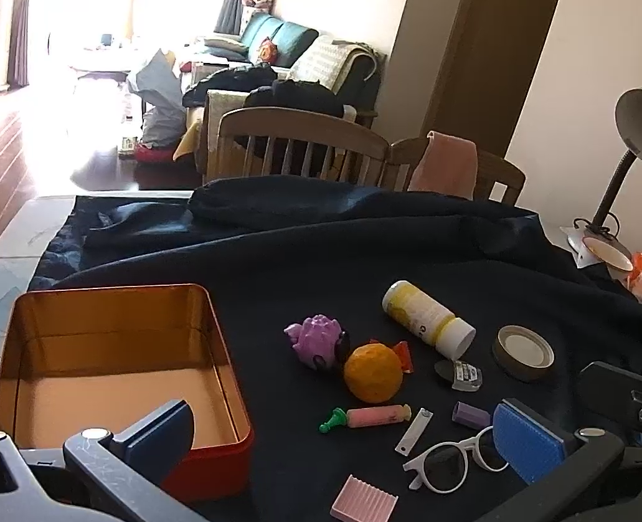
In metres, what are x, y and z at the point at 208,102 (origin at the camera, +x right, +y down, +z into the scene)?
(-0.508, -0.718, 1.990)

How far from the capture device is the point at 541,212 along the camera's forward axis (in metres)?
1.321

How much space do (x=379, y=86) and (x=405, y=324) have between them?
201.7 cm

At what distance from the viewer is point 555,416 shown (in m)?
0.439

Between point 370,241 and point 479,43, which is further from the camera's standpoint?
point 479,43

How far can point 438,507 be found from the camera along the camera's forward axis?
33.4 centimetres

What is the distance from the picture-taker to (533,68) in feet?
8.183

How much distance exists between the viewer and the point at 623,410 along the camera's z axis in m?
0.136

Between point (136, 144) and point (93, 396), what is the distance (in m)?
2.557

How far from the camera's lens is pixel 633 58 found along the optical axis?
0.961 m

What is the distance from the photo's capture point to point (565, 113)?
3.996 feet

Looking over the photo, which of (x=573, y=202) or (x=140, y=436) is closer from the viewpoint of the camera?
(x=140, y=436)

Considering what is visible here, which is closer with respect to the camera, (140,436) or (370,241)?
(140,436)

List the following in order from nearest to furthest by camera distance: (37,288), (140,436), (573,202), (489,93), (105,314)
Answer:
(140,436) → (105,314) → (37,288) → (573,202) → (489,93)

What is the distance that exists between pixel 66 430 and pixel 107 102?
3.597 metres

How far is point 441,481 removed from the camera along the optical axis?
1.153ft

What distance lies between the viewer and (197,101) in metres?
2.303

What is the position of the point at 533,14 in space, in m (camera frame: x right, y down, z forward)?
(1.230, -1.483, 2.280)

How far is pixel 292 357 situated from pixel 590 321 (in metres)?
0.443

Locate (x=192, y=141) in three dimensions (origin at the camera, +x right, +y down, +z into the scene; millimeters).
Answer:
(-626, -585, 2162)

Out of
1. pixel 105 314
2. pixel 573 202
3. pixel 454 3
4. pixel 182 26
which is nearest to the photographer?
pixel 105 314

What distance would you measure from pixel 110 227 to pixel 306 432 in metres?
0.357

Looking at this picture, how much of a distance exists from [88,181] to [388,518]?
2.583 meters
